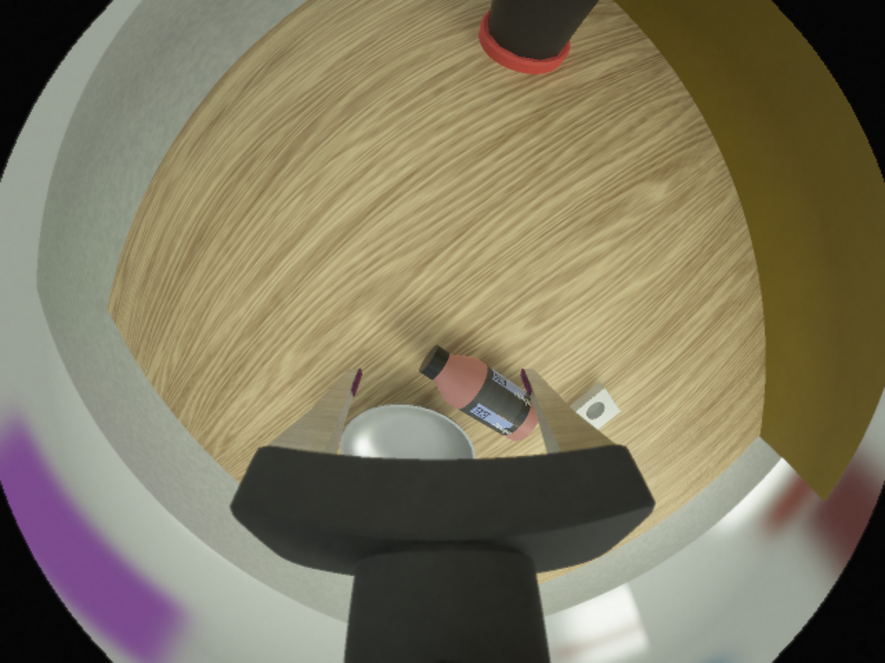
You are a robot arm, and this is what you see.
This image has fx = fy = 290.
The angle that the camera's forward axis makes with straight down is 19 deg.
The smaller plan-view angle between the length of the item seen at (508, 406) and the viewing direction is 56 deg.
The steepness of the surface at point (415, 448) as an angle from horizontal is 0 deg.
